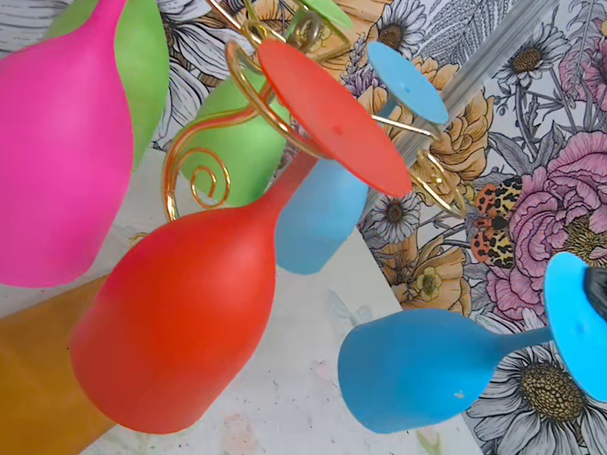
- Judge whether the surface at (597, 353) lies more than 50 centimetres away from the camera.
- No.
- Is the surface at (213, 322) nearer the camera than the surface at (427, 412) is?
- Yes.
- What's the straight distance from the surface at (427, 412) over to the surface at (356, 390)? No need to be exact. Say it as you would aloud.
- Five centimetres.
- Check if the surface at (36, 376) is closer to camera than the surface at (356, 390).
- No.
